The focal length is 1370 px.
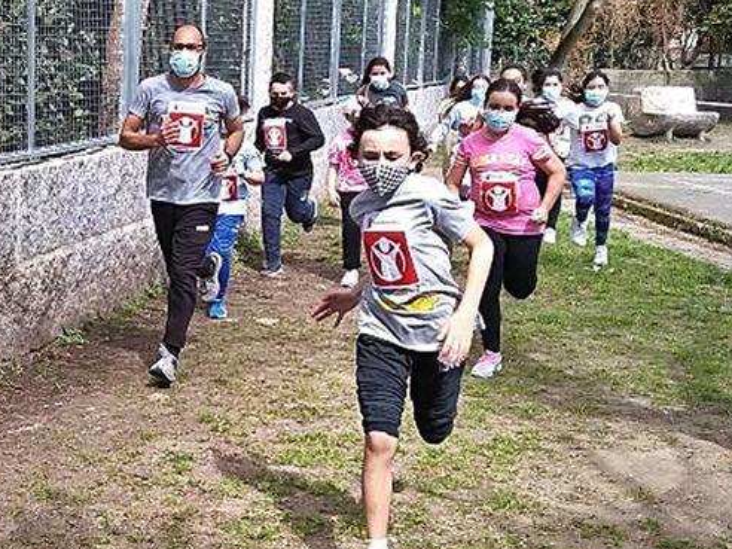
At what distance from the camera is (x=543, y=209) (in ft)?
25.4

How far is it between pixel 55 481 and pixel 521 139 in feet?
11.5

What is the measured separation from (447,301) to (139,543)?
1419mm

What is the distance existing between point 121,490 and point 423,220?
1.74m

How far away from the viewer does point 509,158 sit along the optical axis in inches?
303

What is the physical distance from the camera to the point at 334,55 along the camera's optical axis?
650 inches

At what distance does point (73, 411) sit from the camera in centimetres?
663

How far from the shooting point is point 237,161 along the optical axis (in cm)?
921

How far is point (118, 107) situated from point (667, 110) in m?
19.9

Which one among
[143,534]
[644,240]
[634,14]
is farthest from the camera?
[634,14]

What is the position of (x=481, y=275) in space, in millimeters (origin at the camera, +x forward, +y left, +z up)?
(4596, -382, -5)

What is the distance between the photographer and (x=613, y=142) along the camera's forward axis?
11777 millimetres

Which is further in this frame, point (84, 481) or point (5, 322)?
point (5, 322)

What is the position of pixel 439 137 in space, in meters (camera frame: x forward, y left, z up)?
(11.75, -0.62, 1.17)

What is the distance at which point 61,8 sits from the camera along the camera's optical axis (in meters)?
8.15

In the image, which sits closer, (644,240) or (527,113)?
(527,113)

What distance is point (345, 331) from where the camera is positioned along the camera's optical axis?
8.93 m

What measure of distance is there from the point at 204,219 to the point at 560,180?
200cm

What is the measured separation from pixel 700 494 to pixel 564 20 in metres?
31.5

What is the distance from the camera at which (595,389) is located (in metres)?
7.69

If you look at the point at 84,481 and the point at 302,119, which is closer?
the point at 84,481

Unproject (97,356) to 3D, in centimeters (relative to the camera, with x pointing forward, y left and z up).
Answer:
(778, 153, -47)

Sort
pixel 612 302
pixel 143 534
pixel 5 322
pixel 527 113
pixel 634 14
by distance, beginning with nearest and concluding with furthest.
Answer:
pixel 143 534 → pixel 5 322 → pixel 527 113 → pixel 612 302 → pixel 634 14
